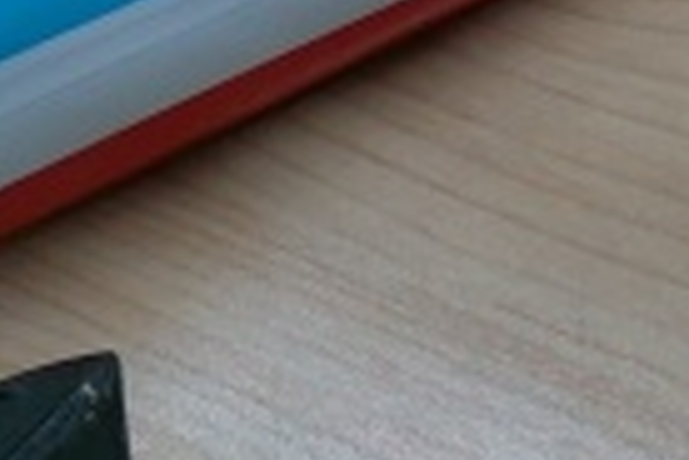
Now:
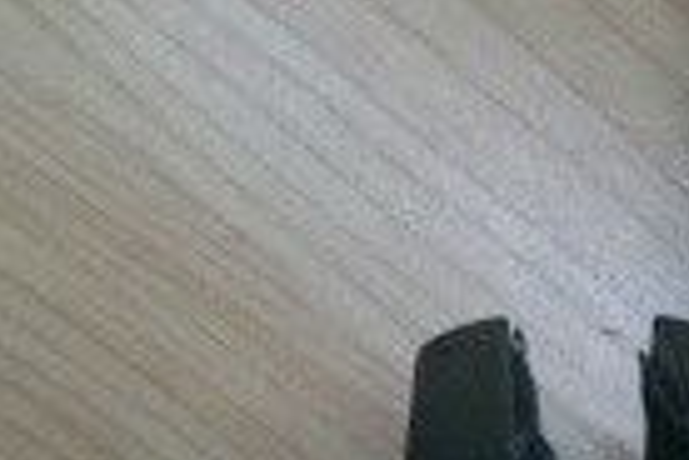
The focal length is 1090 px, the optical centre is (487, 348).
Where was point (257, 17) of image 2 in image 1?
out of view
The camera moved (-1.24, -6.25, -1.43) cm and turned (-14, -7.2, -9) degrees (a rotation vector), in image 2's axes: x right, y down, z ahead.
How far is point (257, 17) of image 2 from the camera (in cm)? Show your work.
In image 1: out of view, so can't triangulate
Depth ≈ 15.0 cm
